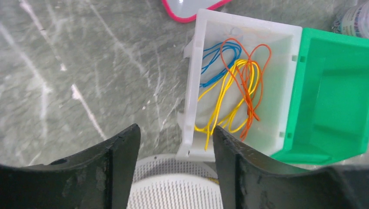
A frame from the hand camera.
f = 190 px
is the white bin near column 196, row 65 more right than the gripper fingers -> yes
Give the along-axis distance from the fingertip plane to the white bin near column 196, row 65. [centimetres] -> About 7.4 cm along the axis.
